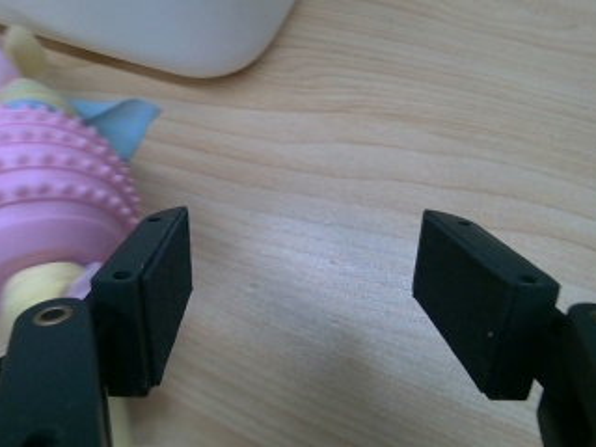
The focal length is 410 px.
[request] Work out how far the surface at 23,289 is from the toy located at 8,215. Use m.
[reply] 0.019
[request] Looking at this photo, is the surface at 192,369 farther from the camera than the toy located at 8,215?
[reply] yes
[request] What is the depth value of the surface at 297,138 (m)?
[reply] 0.163
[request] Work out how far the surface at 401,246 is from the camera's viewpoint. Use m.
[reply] 0.145
